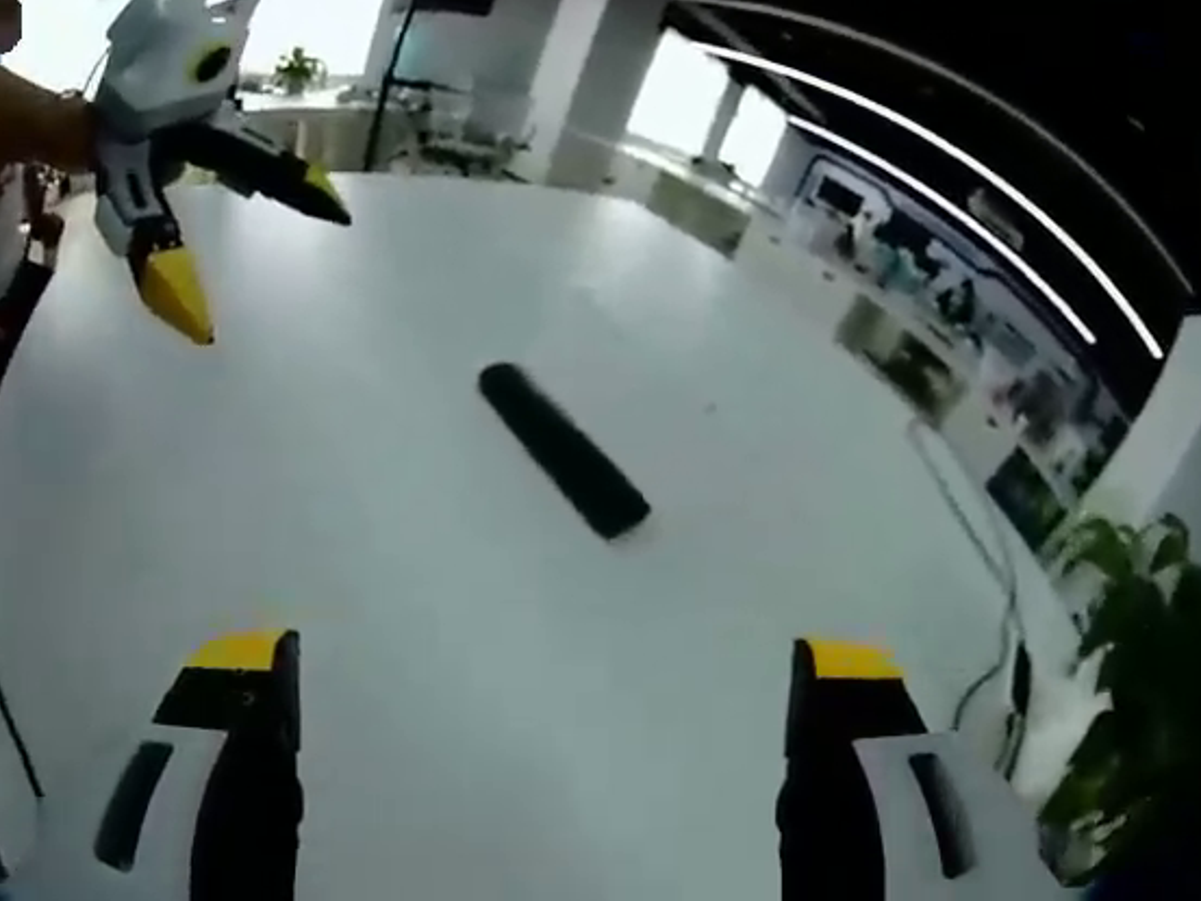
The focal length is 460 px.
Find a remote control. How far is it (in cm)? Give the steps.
Position in the image: (563, 448)
Endpoints: (539, 465), (581, 430)
Size in pixels = √((581 - 539)² + (465 - 430)²) = 55 px
True size ≈ 3.7 cm
Distance = focal length × true size / size in pixels = 460 × 3.7 / 55 = 30.9 cm
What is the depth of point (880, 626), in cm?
25.5
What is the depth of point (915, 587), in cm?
29.8
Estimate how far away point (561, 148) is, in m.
3.271
